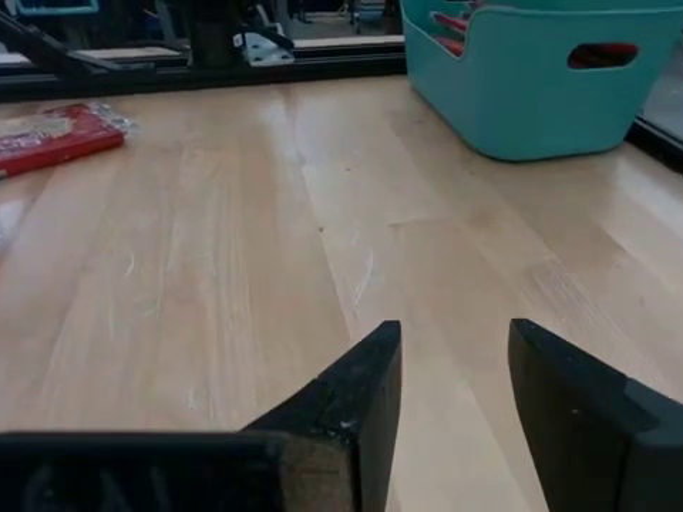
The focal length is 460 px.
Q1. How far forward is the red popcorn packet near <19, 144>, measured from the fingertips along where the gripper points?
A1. ~27.2 cm

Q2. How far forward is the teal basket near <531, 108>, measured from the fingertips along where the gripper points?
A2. ~27.0 cm

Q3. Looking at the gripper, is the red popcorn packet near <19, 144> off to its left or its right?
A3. Left

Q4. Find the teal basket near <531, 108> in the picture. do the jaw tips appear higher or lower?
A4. Lower

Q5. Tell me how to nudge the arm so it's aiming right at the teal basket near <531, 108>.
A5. Right 8.1 cm, up 4.0 cm

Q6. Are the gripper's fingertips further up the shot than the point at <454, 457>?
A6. Yes

